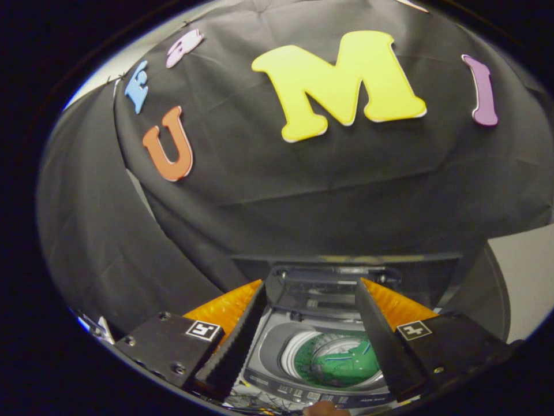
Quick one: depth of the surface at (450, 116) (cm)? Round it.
24 cm
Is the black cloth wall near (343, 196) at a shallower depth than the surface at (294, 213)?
yes
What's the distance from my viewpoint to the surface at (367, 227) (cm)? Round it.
54 cm
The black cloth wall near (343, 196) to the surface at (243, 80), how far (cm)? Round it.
49 cm
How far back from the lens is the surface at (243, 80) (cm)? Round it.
39 cm
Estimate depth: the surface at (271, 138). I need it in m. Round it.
0.48 m
